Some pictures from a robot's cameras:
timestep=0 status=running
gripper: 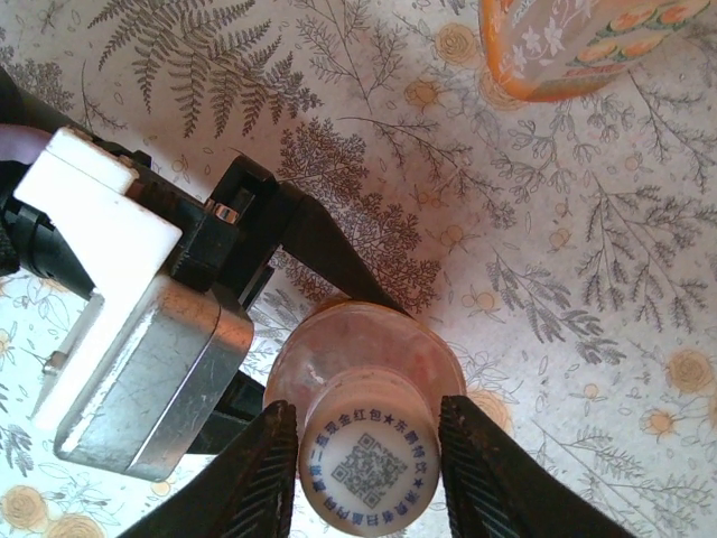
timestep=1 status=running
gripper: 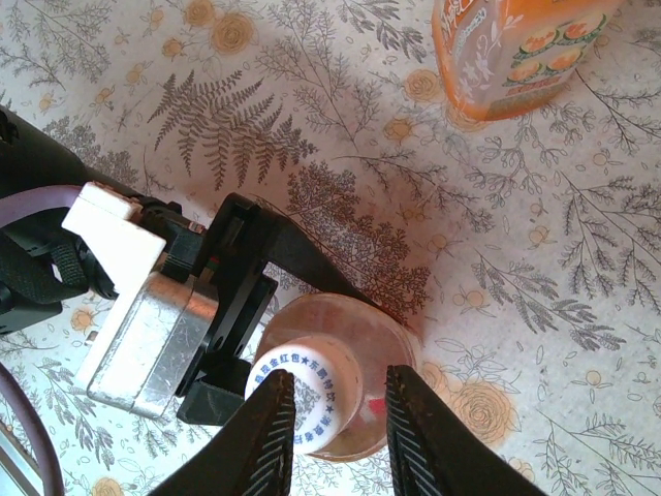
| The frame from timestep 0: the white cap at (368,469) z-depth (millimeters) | 87 |
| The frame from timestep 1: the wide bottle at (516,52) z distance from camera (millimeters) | 198 |
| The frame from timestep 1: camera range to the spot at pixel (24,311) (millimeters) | 209 |
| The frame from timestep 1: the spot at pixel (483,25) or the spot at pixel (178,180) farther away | spot at pixel (178,180) |
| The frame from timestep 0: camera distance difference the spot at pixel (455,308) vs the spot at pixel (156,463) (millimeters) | 184 |
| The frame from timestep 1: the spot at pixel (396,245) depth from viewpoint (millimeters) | 297 |
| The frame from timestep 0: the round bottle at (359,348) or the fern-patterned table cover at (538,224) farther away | fern-patterned table cover |
